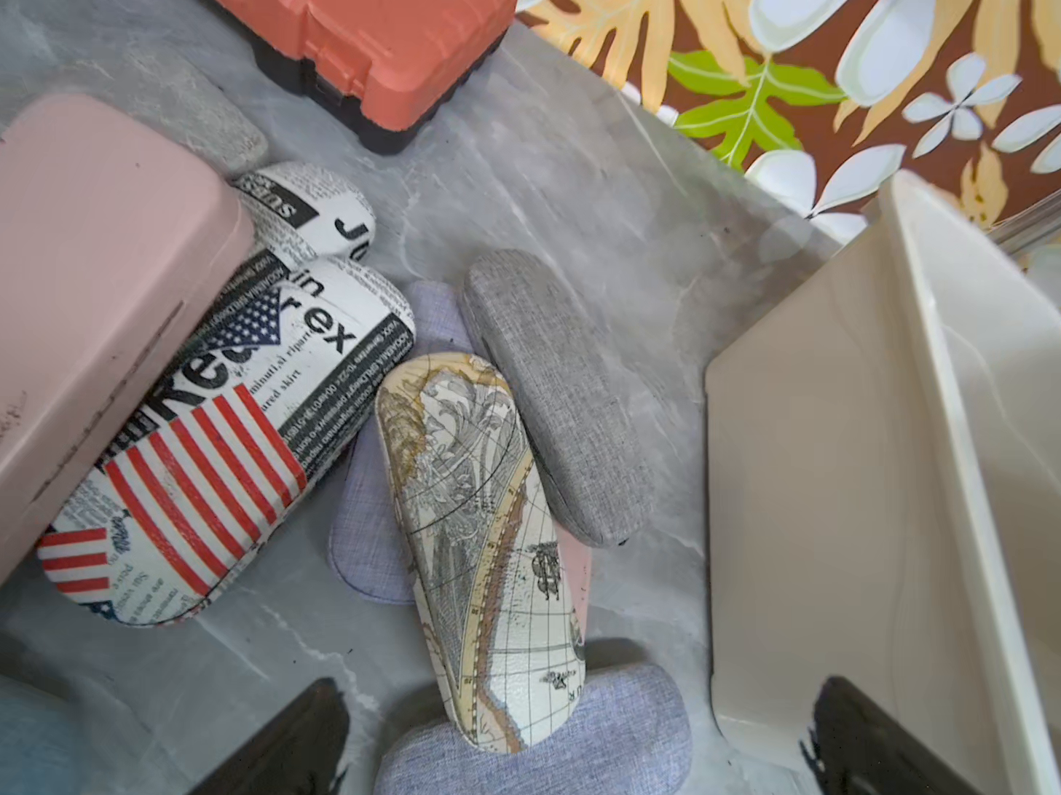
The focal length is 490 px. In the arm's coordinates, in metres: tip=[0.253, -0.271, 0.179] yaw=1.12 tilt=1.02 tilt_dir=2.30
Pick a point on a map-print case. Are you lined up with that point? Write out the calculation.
Map-print case: pixel (480, 545)
Spot straight below the gripper: (385, 691)
Error right in the image ≈ 0.014 m
Error up in the image ≈ 0.051 m
Image right, in the arm's axes = (cos(yaw), sin(yaw)) = (cos(1.12), sin(1.12)) = (0.436, 0.900)
Image up, in the arm's axes = (-sin(yaw), cos(yaw)) = (-0.900, 0.436)
Move = error right × image right + error up × image up = 0.014 × (0.436, 0.900) + 0.051 × (-0.900, 0.436) = (-0.040, 0.035) m
New position = tip + move = (0.253, -0.271) + (-0.040, 0.035) = (0.213, -0.236) m
Length of the move = √((-0.040)² + 0.035²) = 0.053 m
Lined up (within 0.02 m)? 0.053 ≥ 0.02, so no
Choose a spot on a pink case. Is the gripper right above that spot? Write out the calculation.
Pink case: pixel (32, 340)
Spot straight below the gripper: (385, 691)
Error right in the image ≈ -0.134 m
Error up in the image ≈ 0.095 m
Image right, in the arm's axes = (cos(yaw), sin(yaw)) = (cos(1.12), sin(1.12)) = (0.436, 0.900)
Image up, in the arm's axes = (-sin(yaw), cos(yaw)) = (-0.900, 0.436)
Move = error right × image right + error up × image up = -0.134 × (0.436, 0.900) + 0.095 × (-0.900, 0.436) = (-0.144, -0.079) m
New position = tip + move = (0.253, -0.271) + (-0.144, -0.079) = (0.109, -0.350) m
Length of the move = √((-0.144)² + (-0.079)²) = 0.164 m
Lined up (within 0.02 m)? 0.164 ≥ 0.02, so no
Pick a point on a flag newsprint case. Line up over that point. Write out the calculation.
Flag newsprint case: pixel (223, 454)
Spot straight below the gripper: (385, 691)
Error right in the image ≈ -0.080 m
Error up in the image ≈ 0.078 m
Image right, in the arm's axes = (cos(yaw), sin(yaw)) = (cos(1.12), sin(1.12)) = (0.436, 0.900)
Image up, in the arm's axes = (-sin(yaw), cos(yaw)) = (-0.900, 0.436)
Move = error right × image right + error up × image up = -0.080 × (0.436, 0.900) + 0.078 × (-0.900, 0.436) = (-0.105, -0.038) m
New position = tip + move = (0.253, -0.271) + (-0.105, -0.038) = (0.148, -0.309) m
Length of the move = √((-0.105)² + (-0.038)²) = 0.112 m
Lined up to begin with (within 0.02 m)? 0.112 ≥ 0.02, so no
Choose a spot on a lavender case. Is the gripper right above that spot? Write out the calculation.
Lavender case: pixel (531, 779)
Spot straight below the gripper: (385, 691)
Error right in the image ≈ 0.060 m
Error up in the image ≈ -0.032 m
Image right, in the arm's axes = (cos(yaw), sin(yaw)) = (cos(1.12), sin(1.12)) = (0.436, 0.900)
Image up, in the arm's axes = (-sin(yaw), cos(yaw)) = (-0.900, 0.436)
Move = error right × image right + error up × image up = 0.060 × (0.436, 0.900) + (-0.032) × (-0.900, 0.436) = (0.055, 0.040) m
New position = tip + move = (0.253, -0.271) + (0.055, 0.040) = (0.308, -0.231) m
Length of the move = √(0.055² + 0.040²) = 0.068 m
Lined up (within 0.02 m)? 0.068 ≥ 0.02, so no
